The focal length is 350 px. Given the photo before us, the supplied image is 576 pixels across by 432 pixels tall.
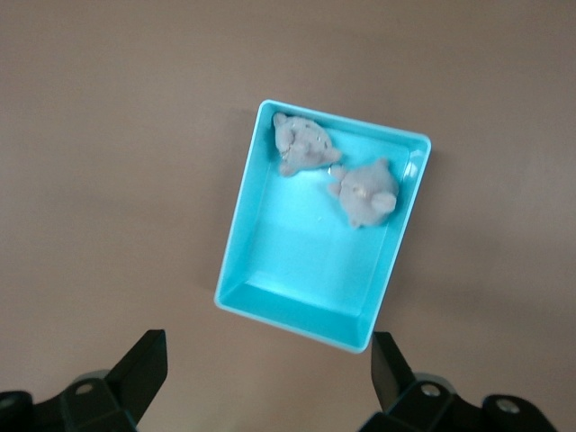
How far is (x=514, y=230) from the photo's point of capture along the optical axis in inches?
21.58

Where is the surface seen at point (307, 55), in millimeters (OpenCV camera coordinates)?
(27, -268, 567)

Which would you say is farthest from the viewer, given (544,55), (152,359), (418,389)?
(544,55)

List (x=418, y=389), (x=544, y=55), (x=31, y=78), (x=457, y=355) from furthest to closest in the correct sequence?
(x=31, y=78)
(x=457, y=355)
(x=544, y=55)
(x=418, y=389)

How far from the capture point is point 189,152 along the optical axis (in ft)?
2.048

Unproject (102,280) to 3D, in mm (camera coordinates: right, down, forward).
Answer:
(-377, 121, 693)

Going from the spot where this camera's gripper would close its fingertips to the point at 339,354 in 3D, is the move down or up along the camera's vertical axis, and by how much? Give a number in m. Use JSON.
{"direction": "down", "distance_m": 0.180}

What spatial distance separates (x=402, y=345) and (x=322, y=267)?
0.194m

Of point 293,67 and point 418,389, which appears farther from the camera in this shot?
point 293,67

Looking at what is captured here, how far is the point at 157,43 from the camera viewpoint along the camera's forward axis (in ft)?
1.988

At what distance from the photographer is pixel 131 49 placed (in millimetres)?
616

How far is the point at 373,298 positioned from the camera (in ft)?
1.778

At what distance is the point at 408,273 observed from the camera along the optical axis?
0.587 metres

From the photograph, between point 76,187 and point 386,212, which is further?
point 76,187

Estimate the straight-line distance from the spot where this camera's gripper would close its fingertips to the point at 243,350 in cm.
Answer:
53.6

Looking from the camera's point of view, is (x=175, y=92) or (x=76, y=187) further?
(x=76, y=187)

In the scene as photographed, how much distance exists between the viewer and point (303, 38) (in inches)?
22.19

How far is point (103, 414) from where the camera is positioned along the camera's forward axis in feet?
0.314

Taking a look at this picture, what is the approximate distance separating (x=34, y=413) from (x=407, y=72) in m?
0.587

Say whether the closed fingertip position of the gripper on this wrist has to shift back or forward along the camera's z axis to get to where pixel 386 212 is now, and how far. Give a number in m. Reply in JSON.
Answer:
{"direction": "forward", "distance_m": 0.345}

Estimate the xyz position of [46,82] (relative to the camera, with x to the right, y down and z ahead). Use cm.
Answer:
(-46.2, -26.0, 65.3)

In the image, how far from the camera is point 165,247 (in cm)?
65.9

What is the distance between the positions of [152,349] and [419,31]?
580 mm

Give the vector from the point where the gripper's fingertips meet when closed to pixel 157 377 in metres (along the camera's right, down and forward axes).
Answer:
(-0.045, 0.003, -0.020)

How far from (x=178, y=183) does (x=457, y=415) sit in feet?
1.986

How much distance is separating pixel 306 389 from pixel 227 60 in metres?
0.606

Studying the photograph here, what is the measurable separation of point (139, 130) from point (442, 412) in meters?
0.661
